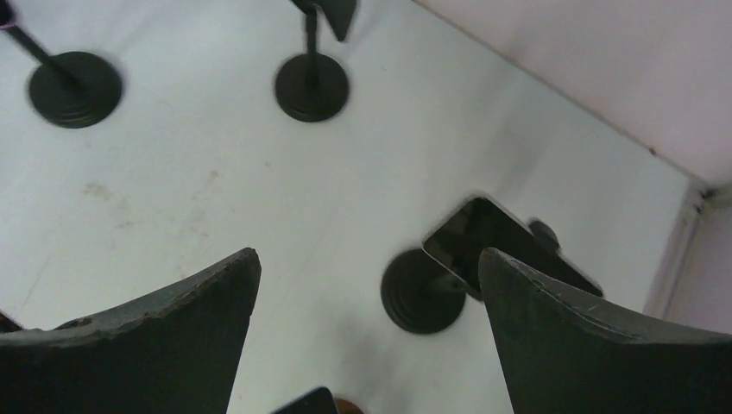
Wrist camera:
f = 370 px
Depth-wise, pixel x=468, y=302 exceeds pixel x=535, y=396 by 40.1 cm.
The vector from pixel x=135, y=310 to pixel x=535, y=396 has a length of 10.1 cm.
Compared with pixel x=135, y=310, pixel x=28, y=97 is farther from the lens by 40.3 cm.
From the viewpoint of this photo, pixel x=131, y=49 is 53.6 cm away.
